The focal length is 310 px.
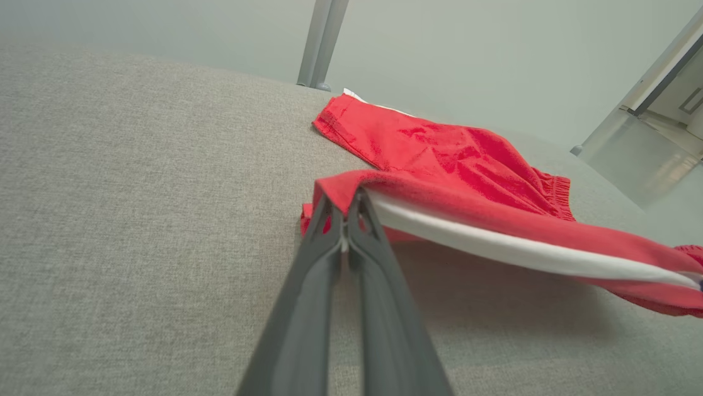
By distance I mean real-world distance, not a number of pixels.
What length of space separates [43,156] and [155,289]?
0.416 ft

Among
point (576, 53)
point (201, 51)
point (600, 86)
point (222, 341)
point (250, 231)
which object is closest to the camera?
point (222, 341)

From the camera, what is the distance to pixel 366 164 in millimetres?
298

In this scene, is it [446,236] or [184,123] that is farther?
[184,123]

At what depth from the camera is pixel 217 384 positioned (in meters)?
0.14

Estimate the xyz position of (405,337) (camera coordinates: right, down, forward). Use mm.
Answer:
(10, 26, 60)

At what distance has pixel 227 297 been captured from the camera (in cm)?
16.9

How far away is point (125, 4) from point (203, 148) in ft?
1.69

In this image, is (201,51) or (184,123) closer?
(184,123)

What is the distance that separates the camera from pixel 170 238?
17.9 cm

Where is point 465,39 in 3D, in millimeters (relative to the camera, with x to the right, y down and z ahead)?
(277, -383, 732)

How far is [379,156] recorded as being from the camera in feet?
1.00

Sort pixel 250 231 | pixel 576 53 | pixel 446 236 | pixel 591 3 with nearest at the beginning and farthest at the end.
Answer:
pixel 446 236, pixel 250 231, pixel 591 3, pixel 576 53

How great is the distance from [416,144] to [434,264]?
0.493 feet

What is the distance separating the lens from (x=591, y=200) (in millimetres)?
435

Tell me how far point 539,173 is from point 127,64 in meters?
0.47

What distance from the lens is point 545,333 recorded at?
0.23 meters

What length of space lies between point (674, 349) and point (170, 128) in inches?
18.91

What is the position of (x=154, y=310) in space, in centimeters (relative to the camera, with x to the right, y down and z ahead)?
(-10.0, 5.7, 15.2)

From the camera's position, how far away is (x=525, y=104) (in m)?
0.91

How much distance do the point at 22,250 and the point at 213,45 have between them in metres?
0.58

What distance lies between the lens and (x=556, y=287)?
10.68 inches
